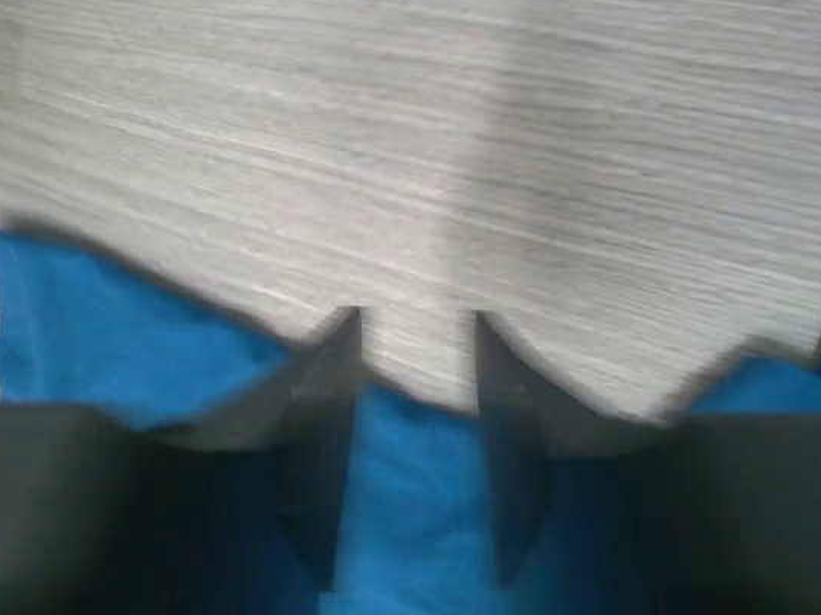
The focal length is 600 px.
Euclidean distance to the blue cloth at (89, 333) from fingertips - 19.0 cm.
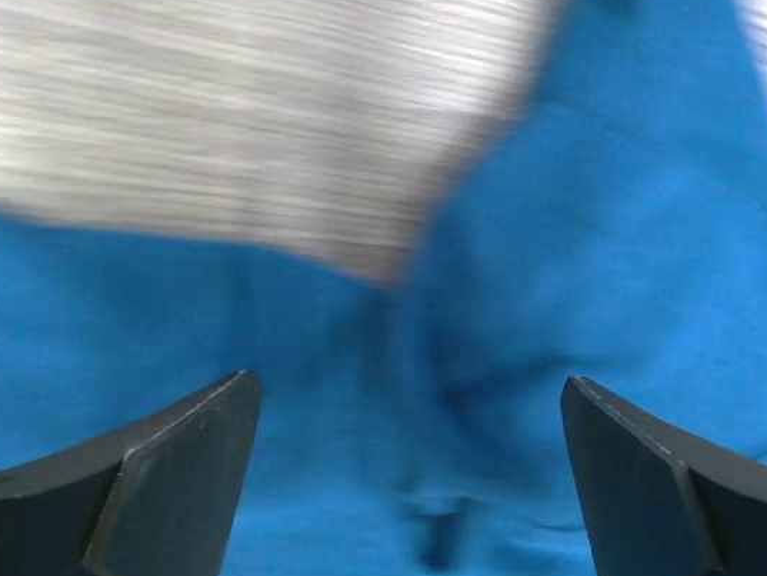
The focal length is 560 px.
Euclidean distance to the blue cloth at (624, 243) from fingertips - 8.5 cm.
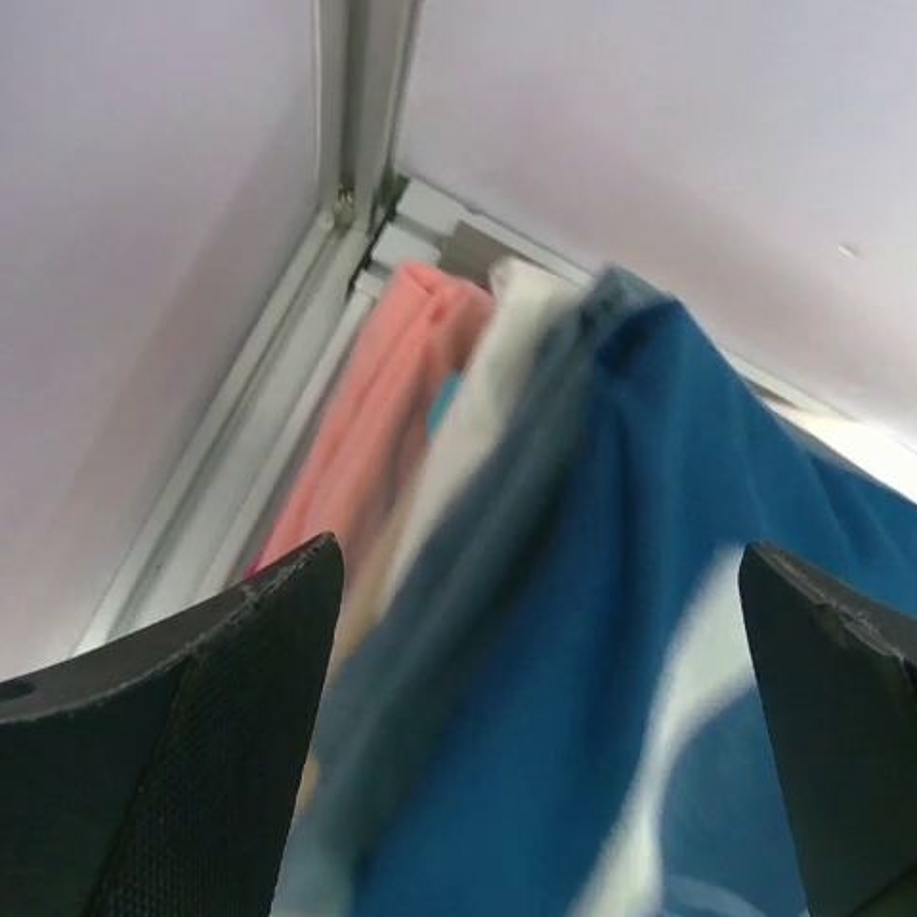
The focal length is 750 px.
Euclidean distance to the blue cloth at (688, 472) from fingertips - 6.9 cm.
